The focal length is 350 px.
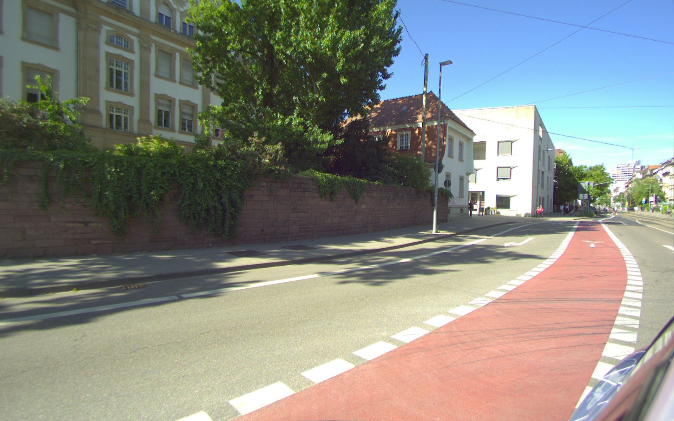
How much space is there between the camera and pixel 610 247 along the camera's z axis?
12940mm

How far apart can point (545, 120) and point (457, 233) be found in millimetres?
42260

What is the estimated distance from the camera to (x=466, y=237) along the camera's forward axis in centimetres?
1655

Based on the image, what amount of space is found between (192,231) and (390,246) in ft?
22.2

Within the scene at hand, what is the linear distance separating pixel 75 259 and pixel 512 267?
35.2 feet

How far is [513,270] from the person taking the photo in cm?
836

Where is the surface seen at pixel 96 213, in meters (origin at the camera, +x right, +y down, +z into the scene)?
(-6.03, 0.18, 8.92)

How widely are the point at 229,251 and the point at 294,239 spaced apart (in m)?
3.29

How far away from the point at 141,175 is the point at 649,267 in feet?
44.1

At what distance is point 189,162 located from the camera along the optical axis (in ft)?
33.2

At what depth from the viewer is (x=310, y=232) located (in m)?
13.7

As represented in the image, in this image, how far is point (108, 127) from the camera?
89.3 ft

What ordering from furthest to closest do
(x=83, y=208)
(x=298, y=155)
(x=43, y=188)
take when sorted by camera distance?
(x=298, y=155)
(x=83, y=208)
(x=43, y=188)

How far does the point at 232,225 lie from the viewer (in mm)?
10889

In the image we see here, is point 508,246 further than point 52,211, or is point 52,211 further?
point 508,246

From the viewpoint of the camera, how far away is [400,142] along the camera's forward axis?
97.5ft

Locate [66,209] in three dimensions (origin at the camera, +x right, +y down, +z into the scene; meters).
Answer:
(-6.57, 0.08, 8.63)

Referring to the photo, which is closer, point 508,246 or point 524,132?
point 508,246

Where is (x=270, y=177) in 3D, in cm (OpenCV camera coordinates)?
(-216, -97, 1220)

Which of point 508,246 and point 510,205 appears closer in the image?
point 508,246

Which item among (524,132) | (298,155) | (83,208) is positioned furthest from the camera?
(524,132)

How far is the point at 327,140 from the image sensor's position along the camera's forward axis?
59.5 feet

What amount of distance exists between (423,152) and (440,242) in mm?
12208
